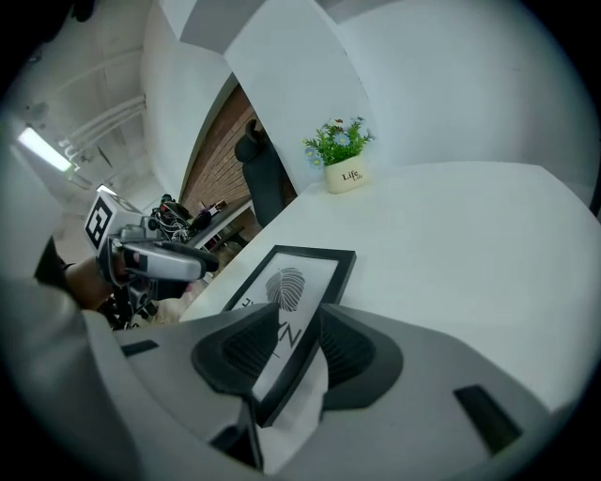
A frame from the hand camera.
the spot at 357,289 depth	147mm
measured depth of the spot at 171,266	121mm
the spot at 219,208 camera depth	1409mm
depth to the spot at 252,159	761mm
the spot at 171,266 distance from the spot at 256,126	864mm
